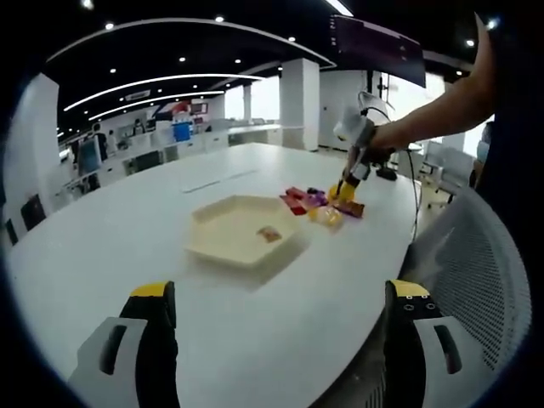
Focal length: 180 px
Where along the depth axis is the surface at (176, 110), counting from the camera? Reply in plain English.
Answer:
It's roughly 489 cm from the lens.
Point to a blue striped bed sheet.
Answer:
I can't tell, because I don't see any blue striped bed sheet.
